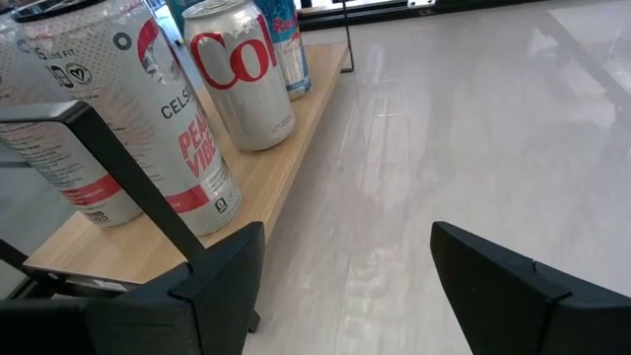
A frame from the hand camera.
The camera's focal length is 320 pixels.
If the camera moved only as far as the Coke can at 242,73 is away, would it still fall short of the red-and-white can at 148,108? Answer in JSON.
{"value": "no"}
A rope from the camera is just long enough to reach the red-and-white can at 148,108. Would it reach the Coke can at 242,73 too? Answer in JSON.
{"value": "no"}
